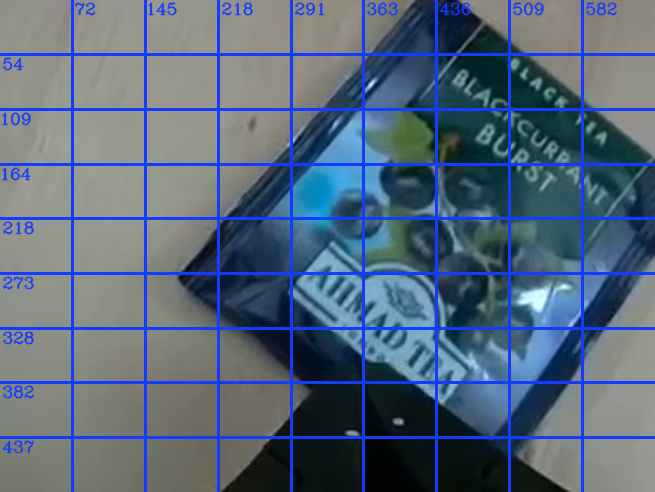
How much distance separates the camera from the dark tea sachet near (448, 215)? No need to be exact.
12 centimetres
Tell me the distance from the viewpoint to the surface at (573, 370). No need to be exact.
13 centimetres
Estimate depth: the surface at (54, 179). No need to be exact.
11 centimetres
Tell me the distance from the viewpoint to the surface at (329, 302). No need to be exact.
12 centimetres
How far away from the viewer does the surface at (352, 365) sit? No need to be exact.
12 centimetres
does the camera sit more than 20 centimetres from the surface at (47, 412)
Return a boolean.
false
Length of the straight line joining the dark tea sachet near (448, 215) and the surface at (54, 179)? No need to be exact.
7 centimetres
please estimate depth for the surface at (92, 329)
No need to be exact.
11 centimetres
